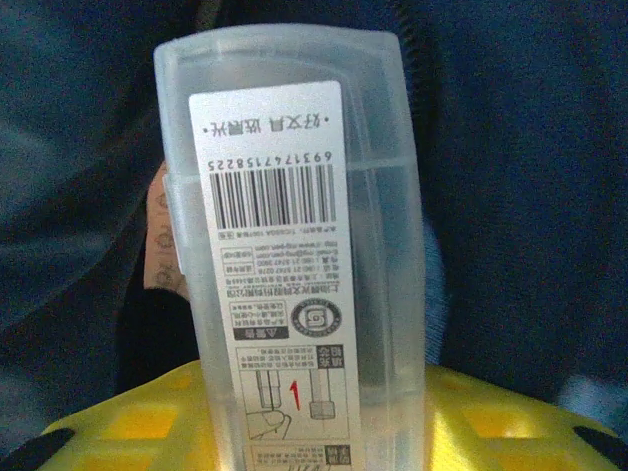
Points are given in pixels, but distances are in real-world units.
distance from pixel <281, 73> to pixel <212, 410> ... 59mm
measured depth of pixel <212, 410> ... 70mm
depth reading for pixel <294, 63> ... 61mm
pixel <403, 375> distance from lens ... 69mm
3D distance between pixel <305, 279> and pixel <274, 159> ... 20mm
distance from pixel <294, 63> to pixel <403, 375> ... 56mm
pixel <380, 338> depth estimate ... 67mm
